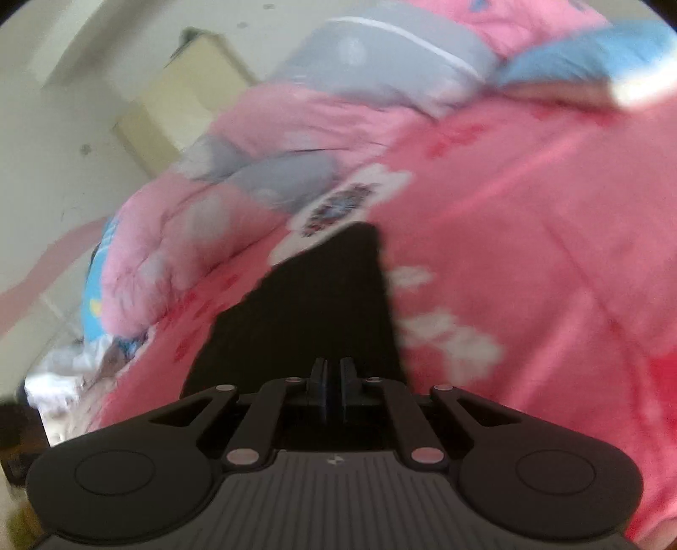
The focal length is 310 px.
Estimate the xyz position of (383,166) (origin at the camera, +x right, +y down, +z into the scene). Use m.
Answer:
(0.080, -0.206, 0.482)

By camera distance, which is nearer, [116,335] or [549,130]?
[549,130]

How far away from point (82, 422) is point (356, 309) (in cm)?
66.4

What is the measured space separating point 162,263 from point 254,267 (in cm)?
26.1

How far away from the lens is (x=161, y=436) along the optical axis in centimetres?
5.8

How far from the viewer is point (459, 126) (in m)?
0.426

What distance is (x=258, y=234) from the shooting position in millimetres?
578

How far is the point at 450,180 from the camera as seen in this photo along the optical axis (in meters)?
0.302

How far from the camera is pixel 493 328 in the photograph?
0.137 metres

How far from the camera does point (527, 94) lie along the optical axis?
1.081ft

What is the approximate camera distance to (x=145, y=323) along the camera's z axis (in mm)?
647

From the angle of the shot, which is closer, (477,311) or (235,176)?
(477,311)

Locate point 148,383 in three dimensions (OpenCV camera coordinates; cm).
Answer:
(-29.3, 14.1, 42.4)

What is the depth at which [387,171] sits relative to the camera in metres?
0.452

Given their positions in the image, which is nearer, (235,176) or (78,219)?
(235,176)

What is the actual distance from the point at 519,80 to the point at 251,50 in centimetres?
230.4

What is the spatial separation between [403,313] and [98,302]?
2.660 ft
